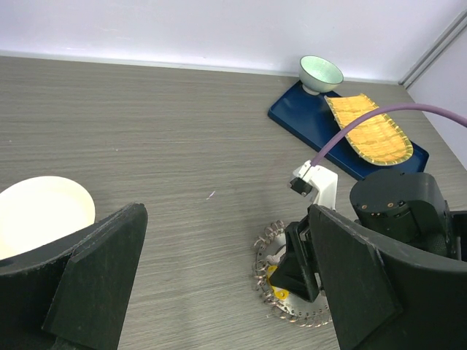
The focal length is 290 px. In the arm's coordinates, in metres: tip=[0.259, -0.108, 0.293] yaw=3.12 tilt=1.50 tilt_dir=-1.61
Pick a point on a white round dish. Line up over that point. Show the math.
White round dish: pixel (44, 211)
Going straight down, the gripper lands at: (175, 312)
Offset right in the image ≈ -0.176 m
Offset up in the image ≈ 0.097 m
Image right, in the arm's axes = (cos(yaw), sin(yaw)) = (cos(3.12), sin(3.12)) = (-1.000, 0.022)
Image up, in the arm's axes = (-sin(yaw), cos(yaw)) = (-0.022, -1.000)
Move = offset right × image right + offset up × image up = -0.176 × (-1.000, 0.022) + 0.097 × (-0.022, -1.000) = (0.174, -0.101) m
New position = tip + move = (0.259, -0.108) + (0.174, -0.101) = (0.433, -0.209) m
Length of the move = √(0.174² + (-0.101)²) = 0.201 m
Lined up already (within 0.02 m)? 0.201 ≥ 0.02, so no
